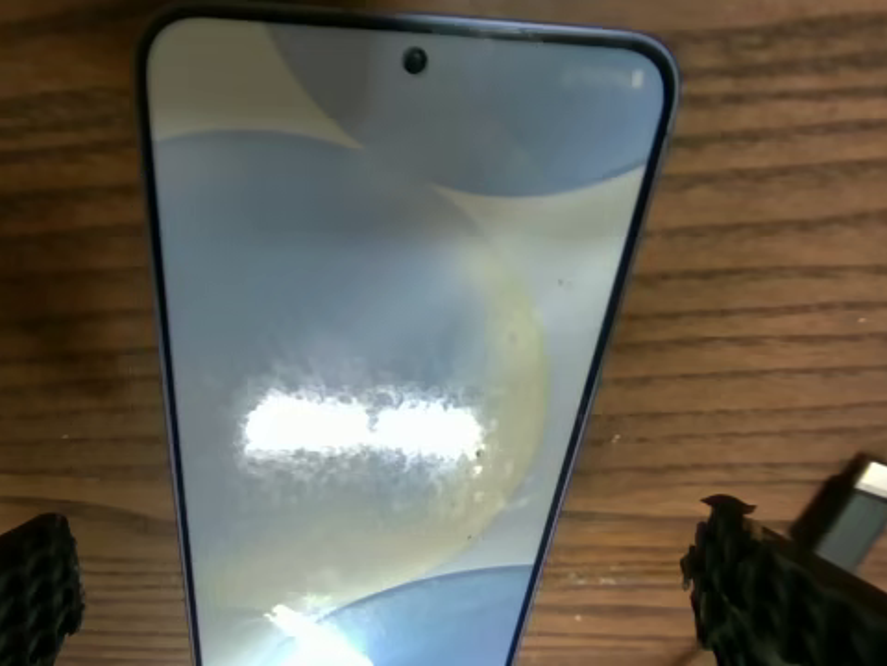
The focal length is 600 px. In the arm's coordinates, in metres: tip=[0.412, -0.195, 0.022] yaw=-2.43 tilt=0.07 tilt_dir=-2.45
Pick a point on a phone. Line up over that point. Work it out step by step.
Phone: pixel (400, 160)
Spot straight below the gripper: (354, 448)
Gap right in the picture ≈ 0.007 m
Gap up in the picture ≈ 0.054 m
Picture right, in the arm's axes = (cos(yaw), sin(yaw)) = (cos(-2.43), sin(-2.43)) = (-0.757, -0.653)
Picture up, in the arm's axes = (-sin(yaw), cos(yaw)) = (0.653, -0.757)
Move = gap right · picture right + gap up · picture up = 0.007 · (-0.757, -0.653) + 0.054 · (0.653, -0.757) = (0.030, -0.045) m
New position = tip + move = (0.412, -0.195) + (0.030, -0.045) = (0.442, -0.240) m
Distance to move = √(0.030² + (-0.045)²) = 0.054 m
Already lined up (within 0.02 m)? 0.054 ≥ 0.02, so no
